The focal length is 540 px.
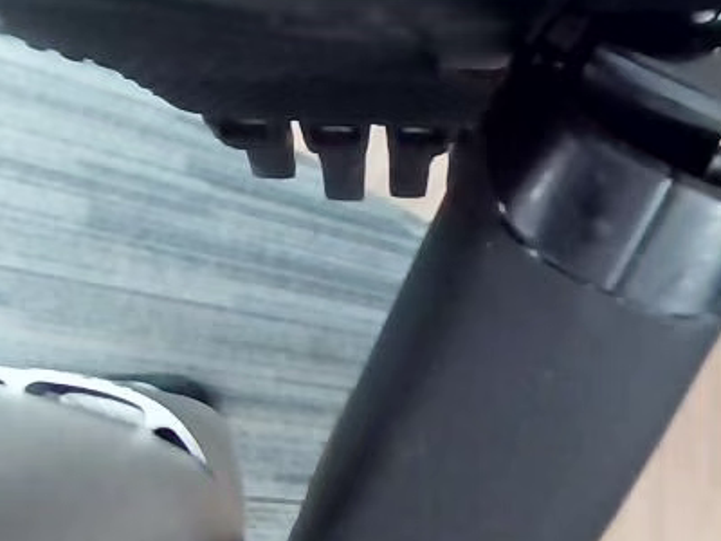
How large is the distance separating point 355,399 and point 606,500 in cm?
2.9

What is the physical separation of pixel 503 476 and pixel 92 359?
573 mm

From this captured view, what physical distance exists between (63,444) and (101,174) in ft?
1.911

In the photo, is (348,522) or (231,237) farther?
(231,237)

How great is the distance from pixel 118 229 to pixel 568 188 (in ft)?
1.965

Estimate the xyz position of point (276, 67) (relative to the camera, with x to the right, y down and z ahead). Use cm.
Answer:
(-0.9, -2.3, 6.4)

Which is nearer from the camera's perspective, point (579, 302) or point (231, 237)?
point (579, 302)

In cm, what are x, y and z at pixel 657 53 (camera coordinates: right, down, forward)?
(2.8, -2.0, 4.8)

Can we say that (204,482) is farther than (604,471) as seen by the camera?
Yes

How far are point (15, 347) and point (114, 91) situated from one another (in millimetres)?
276

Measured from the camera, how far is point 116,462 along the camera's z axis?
76mm

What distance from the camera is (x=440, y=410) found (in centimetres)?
5.2

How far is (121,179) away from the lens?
0.593m

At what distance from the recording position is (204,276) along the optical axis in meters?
0.598

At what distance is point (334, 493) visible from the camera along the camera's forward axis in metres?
0.063

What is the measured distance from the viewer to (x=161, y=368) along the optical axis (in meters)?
0.568

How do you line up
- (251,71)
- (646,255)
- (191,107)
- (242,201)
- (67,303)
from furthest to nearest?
(242,201), (67,303), (191,107), (251,71), (646,255)

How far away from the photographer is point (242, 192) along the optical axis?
0.627 metres

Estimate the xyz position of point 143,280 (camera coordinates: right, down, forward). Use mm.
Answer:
(-220, 11, 580)

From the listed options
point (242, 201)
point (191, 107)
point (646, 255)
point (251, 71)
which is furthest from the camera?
point (242, 201)

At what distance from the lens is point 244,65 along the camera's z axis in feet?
0.213

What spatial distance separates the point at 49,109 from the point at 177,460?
58.8cm

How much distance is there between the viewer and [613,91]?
0.157ft
